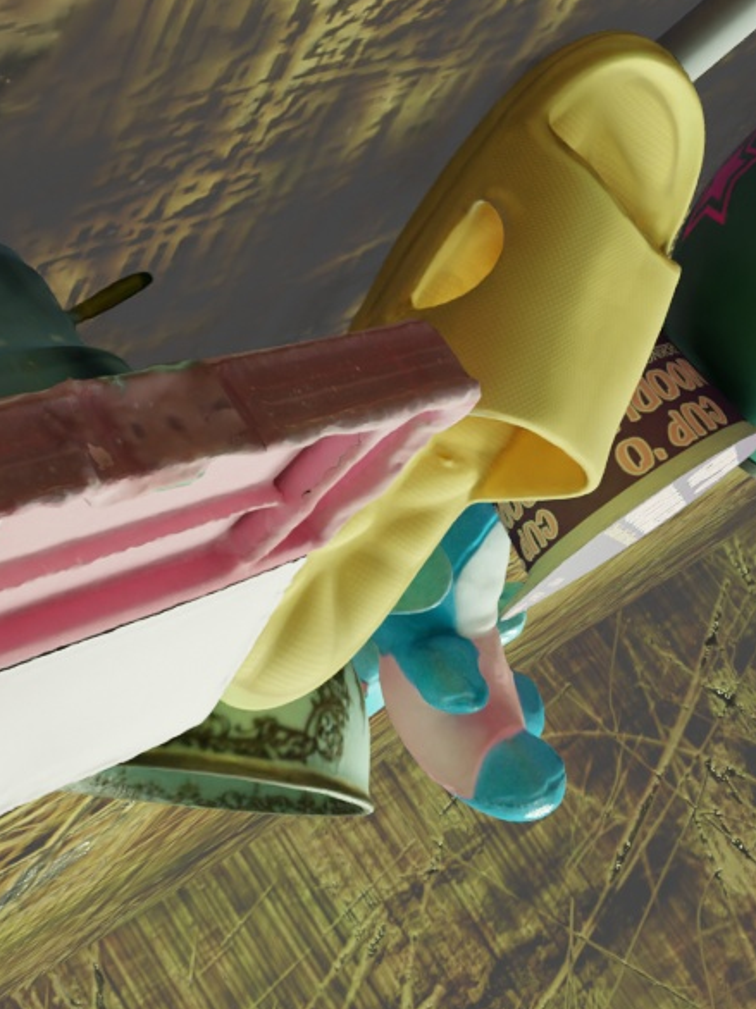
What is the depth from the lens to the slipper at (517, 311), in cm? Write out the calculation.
Edge pixels: (573, 45), (312, 691)
Physical span across the line of sight: about 23.2 cm
Span in the image = sqrt((573 - 312)^2 + (691 - 45)^2) = 697 px
Focal length: about 1580 px
Distance from the camera = focal length * physical span / span in the image = 1580 * 23.2 / 697 = 52.6 cm
